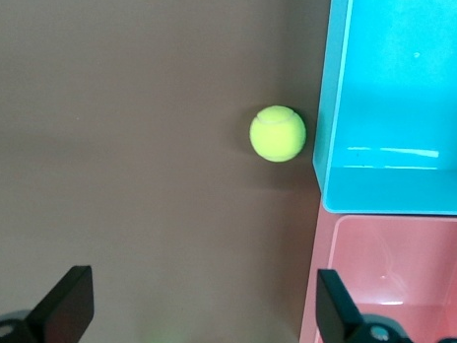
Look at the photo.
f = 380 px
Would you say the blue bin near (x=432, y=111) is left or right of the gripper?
right
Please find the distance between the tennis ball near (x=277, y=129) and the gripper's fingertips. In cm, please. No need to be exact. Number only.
30
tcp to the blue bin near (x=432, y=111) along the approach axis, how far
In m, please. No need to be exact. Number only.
0.33
